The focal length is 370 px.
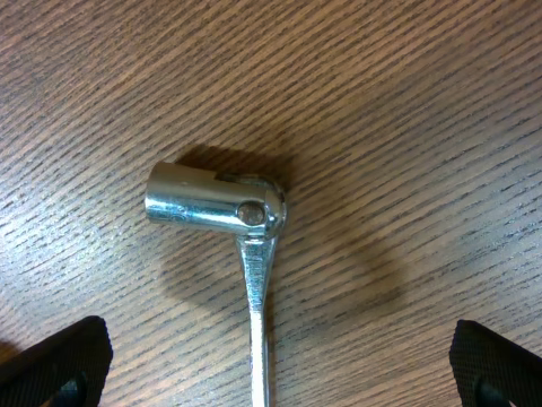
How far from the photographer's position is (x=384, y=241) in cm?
10.8

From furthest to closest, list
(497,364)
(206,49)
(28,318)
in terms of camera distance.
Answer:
(28,318)
(206,49)
(497,364)

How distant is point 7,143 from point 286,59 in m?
0.084

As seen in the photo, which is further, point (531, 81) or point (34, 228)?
point (34, 228)

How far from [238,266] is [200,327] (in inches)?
1.01

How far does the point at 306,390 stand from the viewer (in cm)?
12.3

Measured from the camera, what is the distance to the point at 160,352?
12.3 cm

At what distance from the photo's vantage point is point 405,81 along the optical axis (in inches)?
3.78

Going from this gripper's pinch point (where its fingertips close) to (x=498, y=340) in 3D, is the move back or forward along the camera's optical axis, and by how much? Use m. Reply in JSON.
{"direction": "back", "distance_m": 0.018}

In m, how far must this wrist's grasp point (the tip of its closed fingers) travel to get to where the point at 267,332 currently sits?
0.025

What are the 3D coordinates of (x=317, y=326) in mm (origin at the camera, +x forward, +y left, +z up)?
(116, -15, -39)

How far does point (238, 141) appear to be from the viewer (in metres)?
0.103

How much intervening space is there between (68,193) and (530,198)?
0.135 m

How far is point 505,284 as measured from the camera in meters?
0.109

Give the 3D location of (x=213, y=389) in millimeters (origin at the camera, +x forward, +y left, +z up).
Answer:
(126, 19, -64)

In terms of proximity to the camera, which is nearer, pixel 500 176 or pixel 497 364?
pixel 497 364

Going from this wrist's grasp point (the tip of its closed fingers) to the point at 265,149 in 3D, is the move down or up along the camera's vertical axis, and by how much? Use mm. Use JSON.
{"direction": "up", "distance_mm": 50}

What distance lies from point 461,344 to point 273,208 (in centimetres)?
5.7

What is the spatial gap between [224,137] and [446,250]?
73 mm

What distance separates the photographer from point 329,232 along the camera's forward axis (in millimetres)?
108

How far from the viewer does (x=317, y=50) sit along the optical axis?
95 millimetres

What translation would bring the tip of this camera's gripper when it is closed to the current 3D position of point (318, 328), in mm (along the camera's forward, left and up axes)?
(22, -13, -5)

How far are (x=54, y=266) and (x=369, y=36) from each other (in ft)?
0.380

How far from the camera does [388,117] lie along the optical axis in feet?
0.323

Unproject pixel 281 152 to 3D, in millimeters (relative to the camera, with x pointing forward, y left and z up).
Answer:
(103, -3, 14)

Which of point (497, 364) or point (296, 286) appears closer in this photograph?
point (497, 364)

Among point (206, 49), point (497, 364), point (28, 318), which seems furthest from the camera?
point (28, 318)
